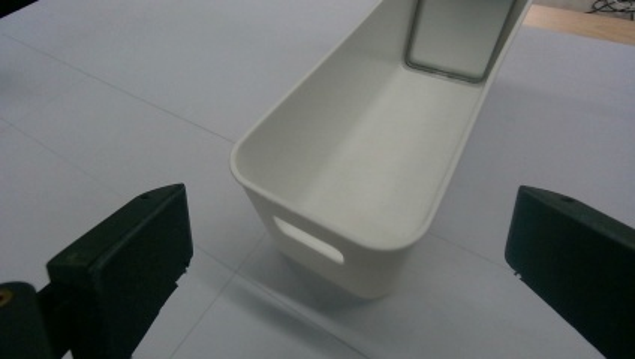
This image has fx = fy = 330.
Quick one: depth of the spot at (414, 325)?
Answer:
approximately 0.198 metres
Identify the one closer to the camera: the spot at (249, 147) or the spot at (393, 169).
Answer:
the spot at (249, 147)
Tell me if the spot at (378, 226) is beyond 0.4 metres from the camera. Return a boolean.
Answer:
false
